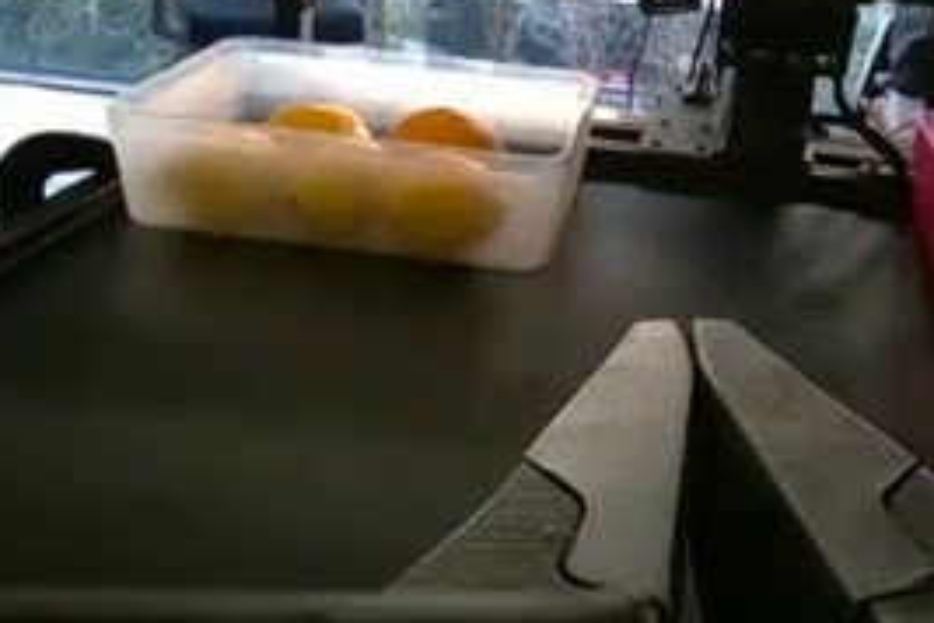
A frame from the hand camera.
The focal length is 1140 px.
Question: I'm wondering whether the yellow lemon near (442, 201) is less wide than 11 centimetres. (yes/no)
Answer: yes

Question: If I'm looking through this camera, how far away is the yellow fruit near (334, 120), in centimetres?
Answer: 66.1 centimetres

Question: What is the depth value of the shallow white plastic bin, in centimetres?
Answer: 61.2 centimetres

